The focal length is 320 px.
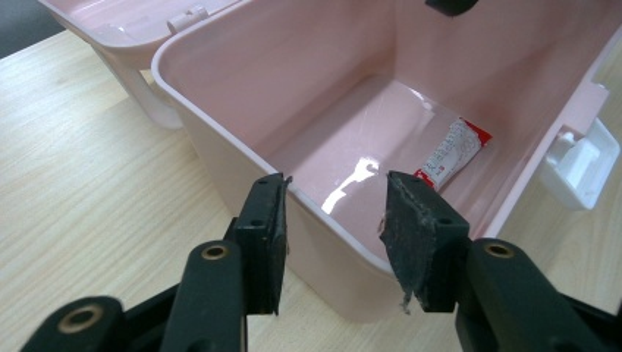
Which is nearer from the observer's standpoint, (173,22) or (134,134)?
(173,22)

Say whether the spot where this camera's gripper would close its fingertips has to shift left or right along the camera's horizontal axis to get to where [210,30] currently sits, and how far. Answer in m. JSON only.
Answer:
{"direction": "left", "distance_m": 0.060}

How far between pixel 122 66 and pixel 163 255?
12.7 centimetres

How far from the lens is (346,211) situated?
0.239 metres

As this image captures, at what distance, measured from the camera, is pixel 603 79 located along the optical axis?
32.5 cm

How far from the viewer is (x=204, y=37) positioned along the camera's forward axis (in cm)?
15.8

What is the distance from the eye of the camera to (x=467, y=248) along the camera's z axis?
2.73 inches

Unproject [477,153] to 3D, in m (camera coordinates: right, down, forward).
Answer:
(0.142, -0.020, 0.270)

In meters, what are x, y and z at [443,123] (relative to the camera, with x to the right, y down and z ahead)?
(0.121, -0.048, 0.290)

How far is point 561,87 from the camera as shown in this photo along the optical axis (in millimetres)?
218

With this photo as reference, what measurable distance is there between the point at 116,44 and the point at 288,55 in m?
0.101

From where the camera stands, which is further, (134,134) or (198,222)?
(134,134)

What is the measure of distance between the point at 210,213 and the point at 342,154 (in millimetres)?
116

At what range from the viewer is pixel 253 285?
0.072 metres

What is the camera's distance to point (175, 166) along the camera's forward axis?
26.6 centimetres

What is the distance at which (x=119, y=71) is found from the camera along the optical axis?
7.43 inches

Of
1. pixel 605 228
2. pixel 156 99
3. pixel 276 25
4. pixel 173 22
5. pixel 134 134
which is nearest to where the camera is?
pixel 173 22

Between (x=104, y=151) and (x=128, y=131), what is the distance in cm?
2.7

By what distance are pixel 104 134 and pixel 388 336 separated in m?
0.287

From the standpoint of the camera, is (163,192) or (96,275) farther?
(163,192)

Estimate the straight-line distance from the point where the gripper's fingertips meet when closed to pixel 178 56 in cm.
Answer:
10.3

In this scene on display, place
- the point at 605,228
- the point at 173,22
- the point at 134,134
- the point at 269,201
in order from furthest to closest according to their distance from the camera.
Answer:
the point at 134,134
the point at 605,228
the point at 173,22
the point at 269,201

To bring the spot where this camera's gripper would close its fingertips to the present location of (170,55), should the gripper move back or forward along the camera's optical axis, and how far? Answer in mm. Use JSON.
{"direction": "forward", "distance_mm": 31}

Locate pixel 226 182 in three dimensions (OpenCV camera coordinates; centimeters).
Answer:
(-4.8, 0.4, 18.1)

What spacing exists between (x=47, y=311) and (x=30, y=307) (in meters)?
0.013

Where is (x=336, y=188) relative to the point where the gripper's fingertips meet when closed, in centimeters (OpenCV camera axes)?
(1.0, 0.2, 13.7)

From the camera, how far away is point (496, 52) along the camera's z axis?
0.240 m
